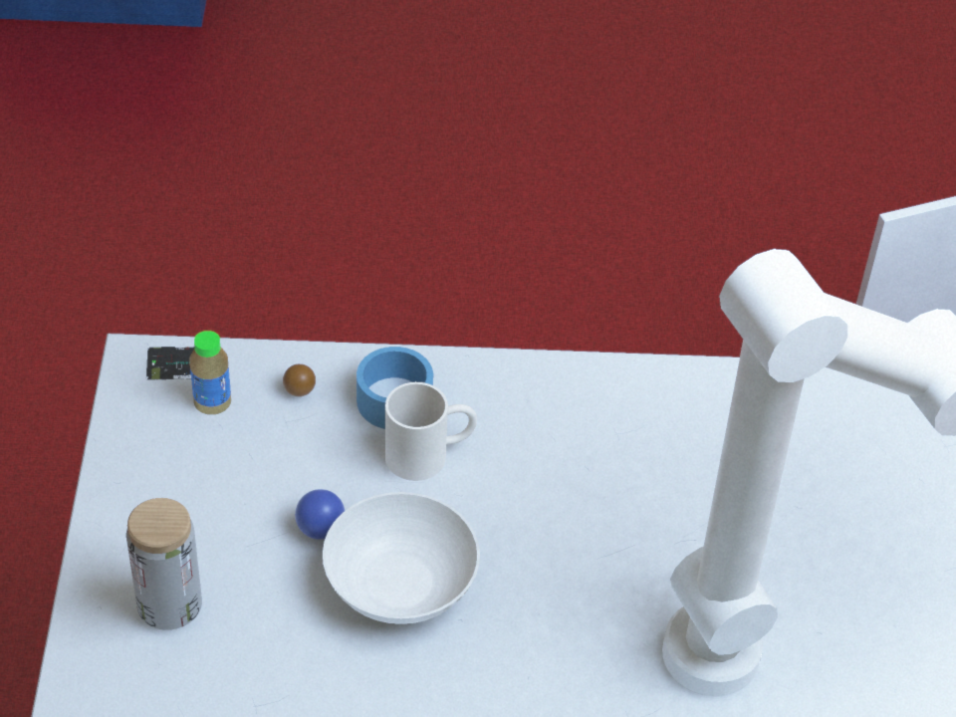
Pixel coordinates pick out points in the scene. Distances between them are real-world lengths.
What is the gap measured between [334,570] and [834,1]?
2.42 m

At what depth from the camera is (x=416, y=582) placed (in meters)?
2.16

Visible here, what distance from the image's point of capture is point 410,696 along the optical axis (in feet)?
6.76

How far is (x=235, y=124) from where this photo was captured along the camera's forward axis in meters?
3.79

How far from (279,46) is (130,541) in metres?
2.12

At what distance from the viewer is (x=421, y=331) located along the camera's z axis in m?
3.44

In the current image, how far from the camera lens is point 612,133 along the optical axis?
382.0cm

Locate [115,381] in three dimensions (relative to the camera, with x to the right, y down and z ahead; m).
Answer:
(-0.439, 0.028, 2.346)

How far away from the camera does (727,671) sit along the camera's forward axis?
2.06 m

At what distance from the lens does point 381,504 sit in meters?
2.18

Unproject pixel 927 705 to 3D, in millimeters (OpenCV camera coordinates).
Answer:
(482, 372, 2079)

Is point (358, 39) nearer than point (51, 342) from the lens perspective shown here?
No

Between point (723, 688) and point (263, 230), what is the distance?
5.809 ft

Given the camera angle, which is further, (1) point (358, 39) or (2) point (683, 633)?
(1) point (358, 39)

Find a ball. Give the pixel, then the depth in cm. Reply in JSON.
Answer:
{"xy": [299, 379], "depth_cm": 231.3}

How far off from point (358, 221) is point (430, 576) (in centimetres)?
155.1

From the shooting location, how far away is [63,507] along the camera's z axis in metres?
3.14
